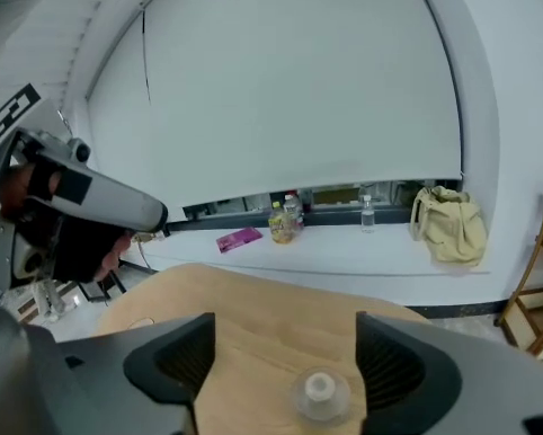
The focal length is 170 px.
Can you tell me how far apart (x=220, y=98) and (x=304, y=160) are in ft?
1.785

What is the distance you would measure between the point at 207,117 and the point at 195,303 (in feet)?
2.937

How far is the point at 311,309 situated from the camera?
32.6 centimetres

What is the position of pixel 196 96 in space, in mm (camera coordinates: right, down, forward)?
(-417, -682, 814)

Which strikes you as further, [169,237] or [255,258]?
[169,237]

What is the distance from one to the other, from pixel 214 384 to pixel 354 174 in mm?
789

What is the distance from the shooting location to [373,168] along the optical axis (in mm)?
617

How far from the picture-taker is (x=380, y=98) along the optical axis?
0.516 meters

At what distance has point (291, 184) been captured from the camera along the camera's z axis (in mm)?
788

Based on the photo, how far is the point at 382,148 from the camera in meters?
0.576

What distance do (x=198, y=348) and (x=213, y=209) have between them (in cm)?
148.5

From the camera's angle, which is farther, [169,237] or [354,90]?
[169,237]

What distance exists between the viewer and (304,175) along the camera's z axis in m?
0.746

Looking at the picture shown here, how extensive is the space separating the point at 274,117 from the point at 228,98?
0.901 ft

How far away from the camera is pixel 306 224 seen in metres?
0.975

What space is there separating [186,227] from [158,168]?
0.537 metres

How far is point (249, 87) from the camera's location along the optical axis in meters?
0.696

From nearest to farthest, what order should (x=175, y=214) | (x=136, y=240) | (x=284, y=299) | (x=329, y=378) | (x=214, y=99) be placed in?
(x=329, y=378) → (x=284, y=299) → (x=214, y=99) → (x=175, y=214) → (x=136, y=240)

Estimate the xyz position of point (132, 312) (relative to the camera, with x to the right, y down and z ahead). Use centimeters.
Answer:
(-45.9, 29.8, 41.3)

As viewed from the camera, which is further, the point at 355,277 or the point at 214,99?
the point at 214,99

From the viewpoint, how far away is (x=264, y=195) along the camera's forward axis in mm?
1043

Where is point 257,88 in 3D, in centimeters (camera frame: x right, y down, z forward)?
(-6.7, -59.0, 68.5)

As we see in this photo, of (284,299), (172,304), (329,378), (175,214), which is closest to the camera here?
(329,378)
